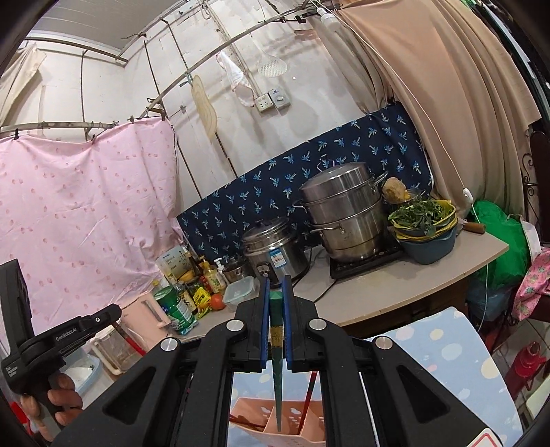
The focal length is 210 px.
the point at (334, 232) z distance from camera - 0.698m
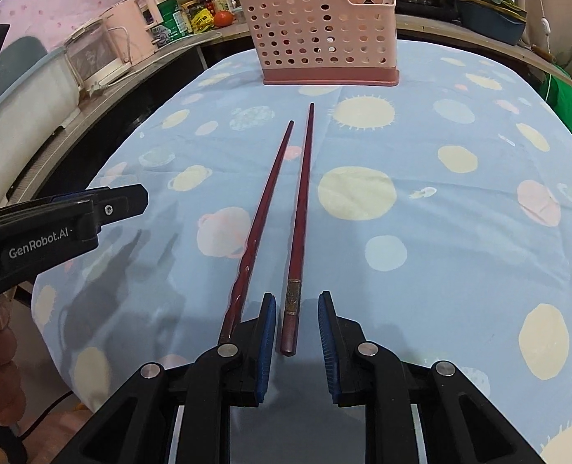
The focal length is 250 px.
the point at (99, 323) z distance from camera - 0.151m
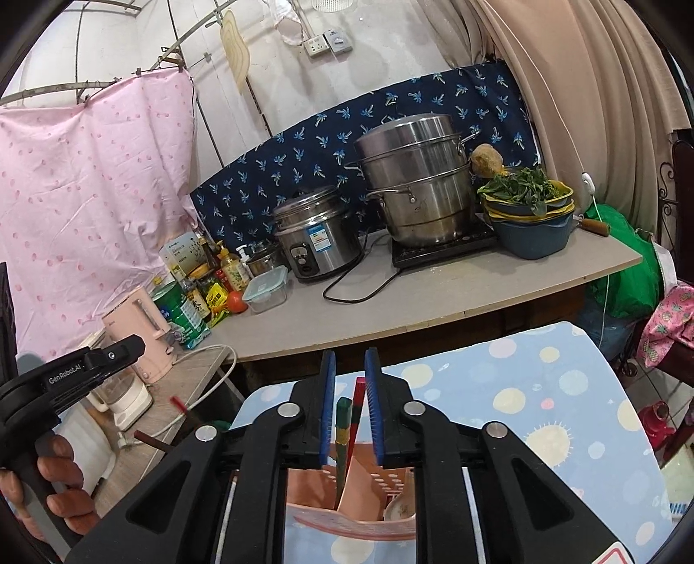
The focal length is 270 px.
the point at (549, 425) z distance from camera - 0.235m
